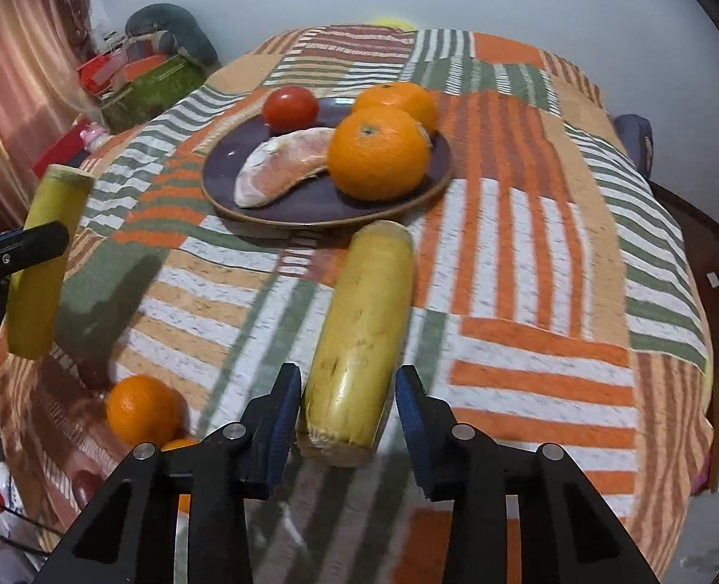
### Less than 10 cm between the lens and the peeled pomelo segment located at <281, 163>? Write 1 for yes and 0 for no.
0

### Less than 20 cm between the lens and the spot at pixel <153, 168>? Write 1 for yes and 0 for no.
0

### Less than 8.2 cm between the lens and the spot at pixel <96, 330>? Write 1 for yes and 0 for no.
0

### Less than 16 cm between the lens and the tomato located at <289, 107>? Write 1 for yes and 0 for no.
0

